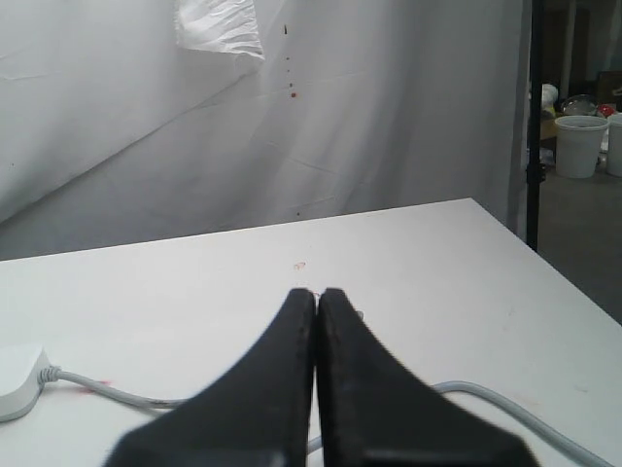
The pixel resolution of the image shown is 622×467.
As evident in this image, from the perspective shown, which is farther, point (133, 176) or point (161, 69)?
point (133, 176)

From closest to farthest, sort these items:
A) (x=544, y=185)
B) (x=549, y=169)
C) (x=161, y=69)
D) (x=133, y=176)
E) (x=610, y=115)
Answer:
1. (x=161, y=69)
2. (x=133, y=176)
3. (x=544, y=185)
4. (x=549, y=169)
5. (x=610, y=115)

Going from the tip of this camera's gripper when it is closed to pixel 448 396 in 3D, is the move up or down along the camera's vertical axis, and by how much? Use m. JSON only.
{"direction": "down", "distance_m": 0.107}

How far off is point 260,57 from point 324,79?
0.13m

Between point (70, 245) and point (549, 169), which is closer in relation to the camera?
point (70, 245)

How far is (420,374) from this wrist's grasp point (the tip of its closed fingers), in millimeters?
305

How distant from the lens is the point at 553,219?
219.6 cm

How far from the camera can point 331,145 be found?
0.92 m

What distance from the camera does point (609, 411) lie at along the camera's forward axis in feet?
1.13

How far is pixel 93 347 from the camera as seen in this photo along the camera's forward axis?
0.47 meters

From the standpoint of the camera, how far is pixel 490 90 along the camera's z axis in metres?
0.91

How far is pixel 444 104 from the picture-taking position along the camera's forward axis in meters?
0.92

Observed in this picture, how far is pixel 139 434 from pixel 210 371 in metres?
0.39

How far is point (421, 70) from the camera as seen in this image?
2.908 feet

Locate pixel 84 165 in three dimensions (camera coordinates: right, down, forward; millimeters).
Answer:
(-400, -85, 854)

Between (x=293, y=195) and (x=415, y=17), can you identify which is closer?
(x=415, y=17)

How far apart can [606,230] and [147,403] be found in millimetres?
2193

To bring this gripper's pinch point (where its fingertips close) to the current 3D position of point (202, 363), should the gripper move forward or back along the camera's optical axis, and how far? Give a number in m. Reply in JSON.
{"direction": "forward", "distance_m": 0.312}

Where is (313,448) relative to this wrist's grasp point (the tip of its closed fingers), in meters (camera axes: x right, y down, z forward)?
(0.001, 0.128, 0.213)

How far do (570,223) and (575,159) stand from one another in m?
0.73

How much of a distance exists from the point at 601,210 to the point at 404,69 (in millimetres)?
1814

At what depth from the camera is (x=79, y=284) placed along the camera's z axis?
584 mm

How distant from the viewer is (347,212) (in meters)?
0.97

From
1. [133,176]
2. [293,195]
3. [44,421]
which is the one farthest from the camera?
[293,195]

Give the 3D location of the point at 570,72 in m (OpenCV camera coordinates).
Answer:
(1.821, -0.990, 3.390)

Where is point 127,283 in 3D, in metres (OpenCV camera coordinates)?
(-0.218, 0.083, 0.575)

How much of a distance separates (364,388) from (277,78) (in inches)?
32.68
